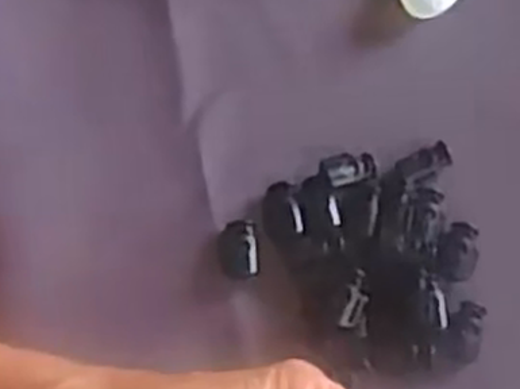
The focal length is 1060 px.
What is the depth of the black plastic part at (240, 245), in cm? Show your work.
Endpoints: (237, 219), (237, 280)
Actual span: about 2.2 cm
Span in the image = 280 - 219 = 61 px
Distance from the camera = focal length * actual span / span in the image = 1060 * 2.2 / 61 = 38.2 cm
